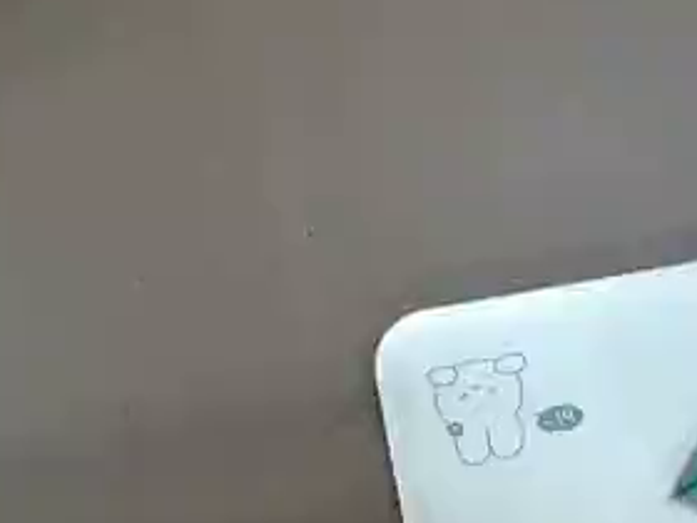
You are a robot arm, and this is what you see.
### What depth would a depth sensor at the camera report for the spot at 237,302?
0.592 m

### How much distance separates the camera from the spot at 133,205?
0.600 m

### The spot at 205,6 — depth?
0.596 m

### Give the 3D distance separating the spot at 546,143 and the spot at 33,158.
0.303 m

### Estimate the distance from the camera to the spot at 282,1.
0.591 m

### Say how far the spot at 133,205 is from the spot at 237,302.
0.084 m

